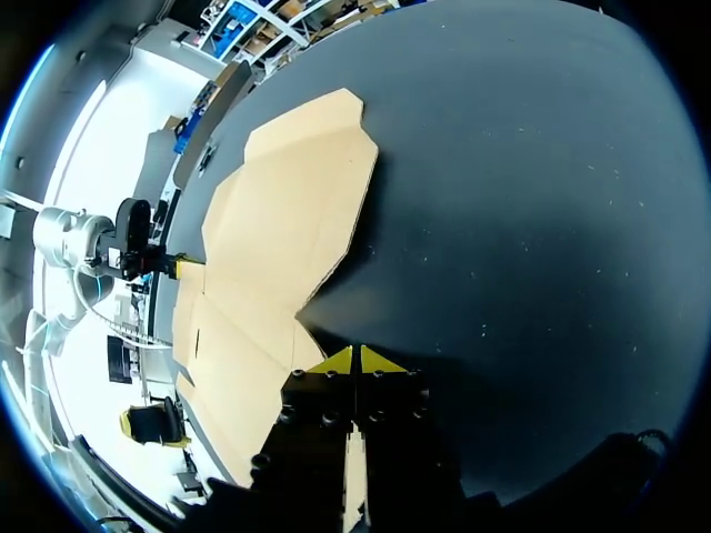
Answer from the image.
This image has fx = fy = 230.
Prompt: Given the surface at (516, 158) and the cardboard at (278, 233), return the one closer to the camera.
Response: the surface at (516, 158)

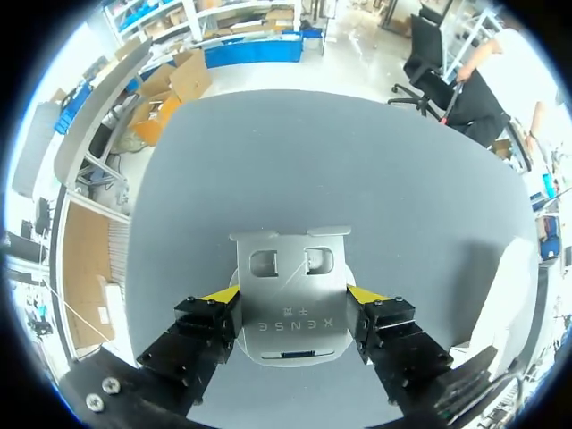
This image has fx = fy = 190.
Prompt: Given the metal phone stand at (290, 308) and the surface at (228, 216), return the one closer to the camera.
Response: the metal phone stand at (290, 308)

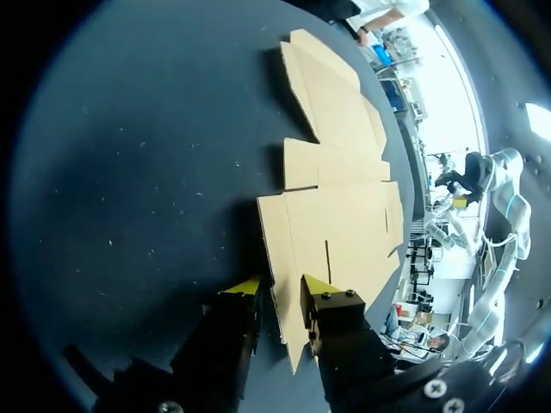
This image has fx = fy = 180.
Prompt: Given the box at (336, 224) and the surface at (262, 302), return the one closer to the camera.
Response: the surface at (262, 302)

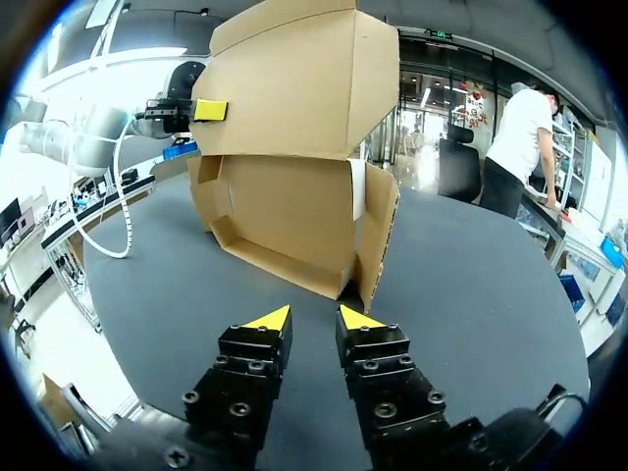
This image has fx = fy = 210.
Prompt: Given the surface at (420, 300) and the box at (286, 217), return the one closer to the camera.
Response: the surface at (420, 300)

